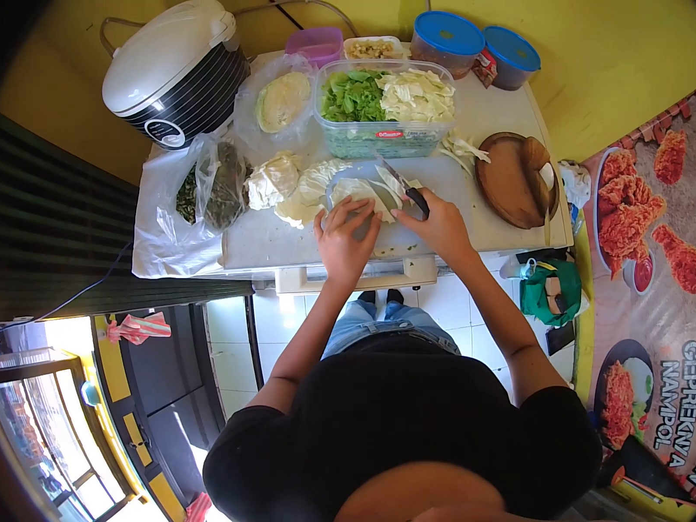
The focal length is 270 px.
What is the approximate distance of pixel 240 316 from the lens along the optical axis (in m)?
1.341

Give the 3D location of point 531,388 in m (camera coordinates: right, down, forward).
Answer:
(0.223, 0.162, 0.247)

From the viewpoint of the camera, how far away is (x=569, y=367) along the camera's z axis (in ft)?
3.921

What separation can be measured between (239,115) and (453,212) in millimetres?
402

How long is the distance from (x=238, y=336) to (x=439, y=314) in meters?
1.086

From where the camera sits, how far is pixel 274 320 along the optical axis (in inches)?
52.28

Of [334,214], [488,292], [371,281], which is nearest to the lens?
[488,292]

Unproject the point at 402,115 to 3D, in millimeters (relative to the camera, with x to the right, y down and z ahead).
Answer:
(70, -197, 318)

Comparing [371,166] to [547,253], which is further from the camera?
[547,253]

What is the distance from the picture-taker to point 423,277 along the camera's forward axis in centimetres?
44.9

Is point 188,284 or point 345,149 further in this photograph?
point 188,284

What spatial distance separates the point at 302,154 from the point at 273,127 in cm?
7.5

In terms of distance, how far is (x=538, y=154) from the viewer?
36.9 centimetres

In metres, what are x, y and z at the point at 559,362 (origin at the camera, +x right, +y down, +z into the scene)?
(1.324, 0.661, 1.216)

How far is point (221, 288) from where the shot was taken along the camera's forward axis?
1041 mm

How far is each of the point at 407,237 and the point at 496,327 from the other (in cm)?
20.6

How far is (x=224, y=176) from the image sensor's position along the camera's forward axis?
404 mm

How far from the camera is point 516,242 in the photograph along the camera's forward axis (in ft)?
1.411

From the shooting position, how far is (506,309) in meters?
0.349

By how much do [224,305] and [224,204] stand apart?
3.622 ft

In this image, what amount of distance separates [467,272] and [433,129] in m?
0.213

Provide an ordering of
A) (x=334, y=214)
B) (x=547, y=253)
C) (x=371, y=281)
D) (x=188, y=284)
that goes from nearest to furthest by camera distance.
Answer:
(x=334, y=214)
(x=371, y=281)
(x=188, y=284)
(x=547, y=253)

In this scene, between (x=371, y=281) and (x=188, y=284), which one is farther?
(x=188, y=284)
